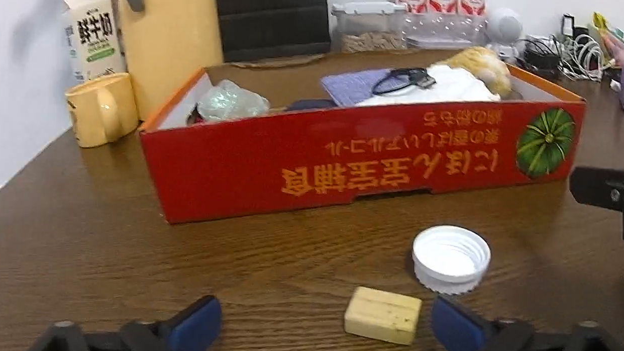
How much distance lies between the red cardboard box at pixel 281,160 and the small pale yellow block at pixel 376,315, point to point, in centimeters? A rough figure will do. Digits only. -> 12
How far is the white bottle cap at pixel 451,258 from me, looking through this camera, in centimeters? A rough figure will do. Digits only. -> 18
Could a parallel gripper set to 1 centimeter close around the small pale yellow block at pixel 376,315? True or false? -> false
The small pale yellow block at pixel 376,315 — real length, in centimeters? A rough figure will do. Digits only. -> 3
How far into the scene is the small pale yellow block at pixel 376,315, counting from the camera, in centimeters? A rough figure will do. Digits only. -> 16
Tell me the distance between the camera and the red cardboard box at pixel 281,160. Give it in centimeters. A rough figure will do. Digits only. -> 23
